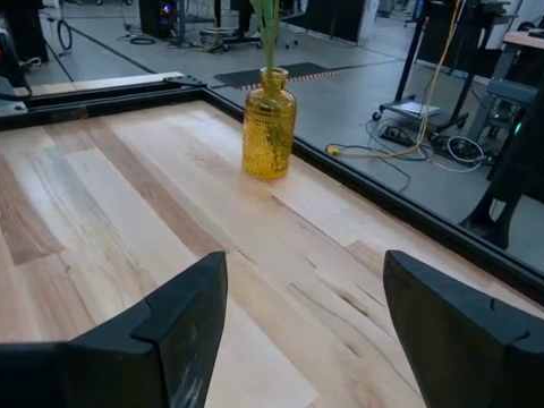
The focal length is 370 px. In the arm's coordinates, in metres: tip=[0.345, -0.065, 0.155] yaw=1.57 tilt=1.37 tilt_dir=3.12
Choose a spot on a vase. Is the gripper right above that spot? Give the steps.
Vase: pixel (269, 125)
Going straight down, the gripper lands: below the picture
Offset right in the picture ≈ -0.009 m
Offset up in the picture ≈ 0.339 m
Picture right, in the arm's axes = (cos(yaw), sin(yaw)) = (cos(1.57), sin(1.57)) = (0.001, 1.000)
Picture up, in the arm's axes = (-sin(yaw), cos(yaw)) = (-1.000, 0.001)
Move = offset right · picture right + offset up · picture up = -0.009 · (0.001, 1.000) + 0.339 · (-1.000, 0.001) = (-0.339, -0.009) m
Goal = tip + move = (0.345, -0.065) + (-0.339, -0.009) = (0.006, -0.074) m
Distance to move = √((-0.339)² + (-0.009)²) = 0.339 m
Lined up (within 0.02 m)? 0.339 ≥ 0.02, so no
